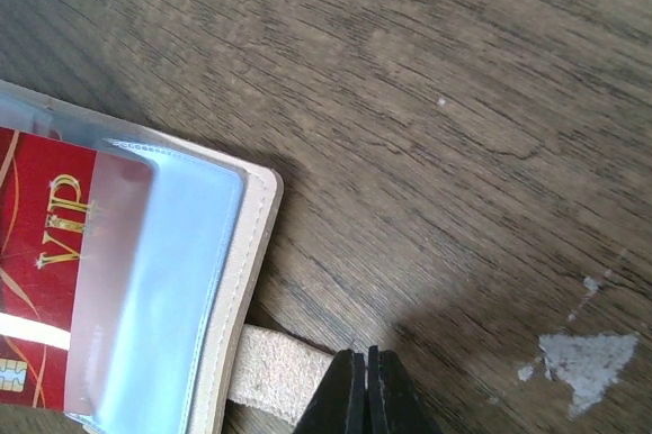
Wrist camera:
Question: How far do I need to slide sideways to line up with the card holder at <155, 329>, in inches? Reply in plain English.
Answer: The horizontal offset in the image from the tool tip to the card holder at <155, 329> is 2.4 in to the left.

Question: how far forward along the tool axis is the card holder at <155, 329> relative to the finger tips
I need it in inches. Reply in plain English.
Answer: In the gripper's forward direction, the gap from the tips to the card holder at <155, 329> measures 1.1 in.

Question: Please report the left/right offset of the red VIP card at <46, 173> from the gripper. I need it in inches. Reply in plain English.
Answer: The lateral move that lines the hand up with the red VIP card at <46, 173> is 3.4 in to the left.

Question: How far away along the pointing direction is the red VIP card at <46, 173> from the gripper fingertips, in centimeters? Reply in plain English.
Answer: Counting only the direction the gripper points, the red VIP card at <46, 173> is ahead of the jaw tips by 3.8 cm.

